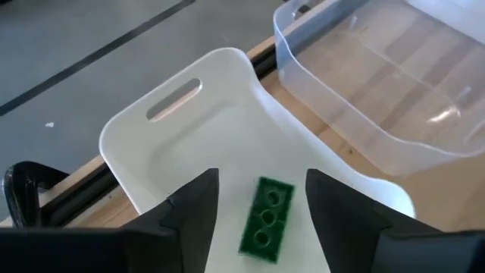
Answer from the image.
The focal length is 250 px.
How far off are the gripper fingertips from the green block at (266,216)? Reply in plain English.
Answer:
11.1 cm from the fingertips.
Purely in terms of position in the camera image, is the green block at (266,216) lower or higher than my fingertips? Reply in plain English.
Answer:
The green block at (266,216) is lower in the camera image.
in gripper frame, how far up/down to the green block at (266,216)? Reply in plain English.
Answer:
It's 7.8 cm down in the gripper's frame.
